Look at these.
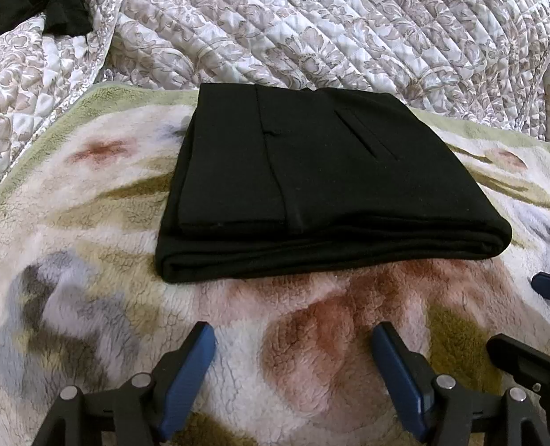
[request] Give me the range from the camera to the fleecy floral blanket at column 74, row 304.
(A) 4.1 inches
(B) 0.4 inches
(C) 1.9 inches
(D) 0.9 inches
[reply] (A) 4.1 inches
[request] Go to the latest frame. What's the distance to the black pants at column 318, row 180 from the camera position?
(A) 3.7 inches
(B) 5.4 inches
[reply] (B) 5.4 inches
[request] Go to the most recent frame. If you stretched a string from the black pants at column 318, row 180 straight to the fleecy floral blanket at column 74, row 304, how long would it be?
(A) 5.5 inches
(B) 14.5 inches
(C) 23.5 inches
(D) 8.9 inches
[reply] (A) 5.5 inches
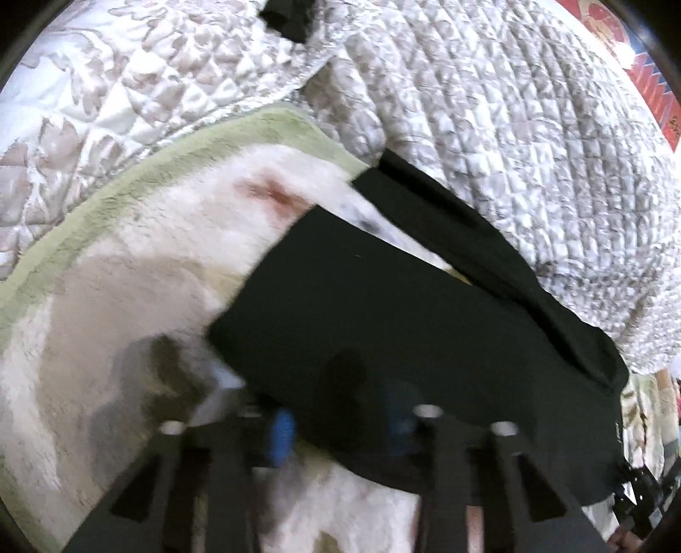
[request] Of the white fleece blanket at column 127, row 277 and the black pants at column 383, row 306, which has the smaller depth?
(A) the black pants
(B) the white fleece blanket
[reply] (B) the white fleece blanket
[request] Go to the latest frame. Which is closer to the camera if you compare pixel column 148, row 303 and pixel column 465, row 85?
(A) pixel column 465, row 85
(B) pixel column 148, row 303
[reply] (B) pixel column 148, row 303
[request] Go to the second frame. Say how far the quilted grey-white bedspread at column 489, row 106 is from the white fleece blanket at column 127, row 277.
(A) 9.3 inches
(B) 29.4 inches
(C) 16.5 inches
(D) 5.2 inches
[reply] (C) 16.5 inches
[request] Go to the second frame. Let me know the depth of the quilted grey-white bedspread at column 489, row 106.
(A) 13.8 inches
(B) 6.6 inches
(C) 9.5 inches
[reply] (C) 9.5 inches
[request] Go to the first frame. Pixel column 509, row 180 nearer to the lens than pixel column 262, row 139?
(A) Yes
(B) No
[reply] (B) No
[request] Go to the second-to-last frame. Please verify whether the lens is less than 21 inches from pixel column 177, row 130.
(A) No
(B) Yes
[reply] (B) Yes
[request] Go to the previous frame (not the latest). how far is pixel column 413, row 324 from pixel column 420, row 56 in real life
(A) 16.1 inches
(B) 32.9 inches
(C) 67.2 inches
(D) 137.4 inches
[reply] (A) 16.1 inches
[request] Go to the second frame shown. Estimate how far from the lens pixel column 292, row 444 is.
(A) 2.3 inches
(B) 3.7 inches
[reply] (B) 3.7 inches
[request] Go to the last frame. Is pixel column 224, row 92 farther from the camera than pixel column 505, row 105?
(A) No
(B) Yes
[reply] (A) No
